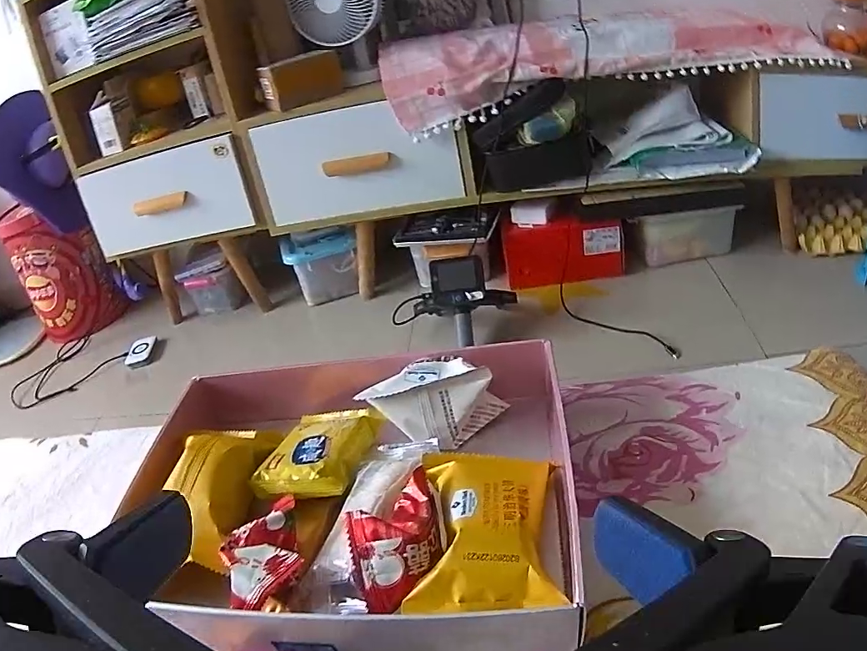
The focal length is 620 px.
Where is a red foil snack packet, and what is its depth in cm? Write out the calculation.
Position in the image: (398, 549)
Edge pixels: (351, 548), (441, 535)
Size in pixels = √((441 - 351)² + (548 - 535)²) = 91 px
True size ≈ 4.1 cm
Depth = focal length · true size / size in pixels = 620 · 4.1 / 91 = 27.9 cm
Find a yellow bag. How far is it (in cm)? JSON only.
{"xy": [218, 462], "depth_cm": 35.0}
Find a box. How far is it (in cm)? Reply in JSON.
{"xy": [259, 399], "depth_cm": 43.2}
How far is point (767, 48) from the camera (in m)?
0.86
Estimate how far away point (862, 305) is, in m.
0.90
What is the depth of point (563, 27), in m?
0.96
